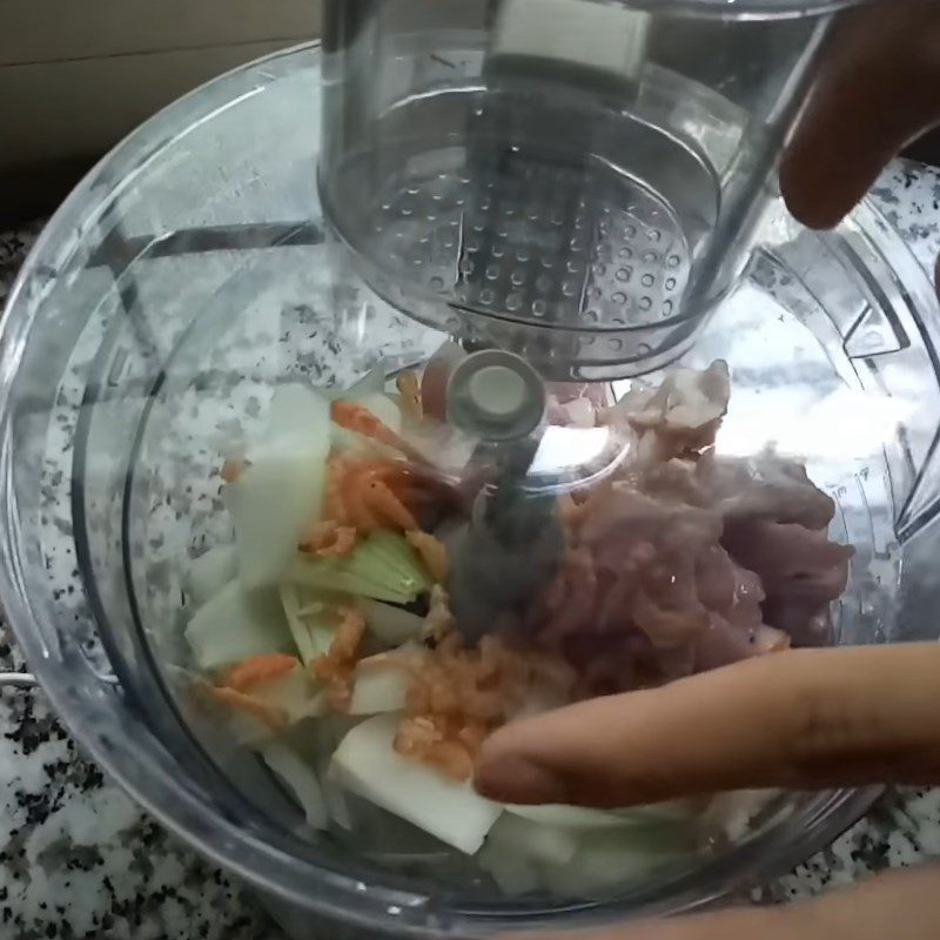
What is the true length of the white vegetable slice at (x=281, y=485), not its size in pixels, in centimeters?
Approximately 4.4 centimeters.
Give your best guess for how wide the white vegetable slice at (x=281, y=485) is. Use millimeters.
Approximately 18 millimeters.
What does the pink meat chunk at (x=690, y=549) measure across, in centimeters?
Just about 6.1 centimeters.
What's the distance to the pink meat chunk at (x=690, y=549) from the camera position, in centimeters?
Around 38.0 centimeters.
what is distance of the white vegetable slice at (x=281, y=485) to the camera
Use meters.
Close to 0.400 meters.
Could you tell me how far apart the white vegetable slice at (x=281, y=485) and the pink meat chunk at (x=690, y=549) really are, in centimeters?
That's roughly 8.8 centimeters.
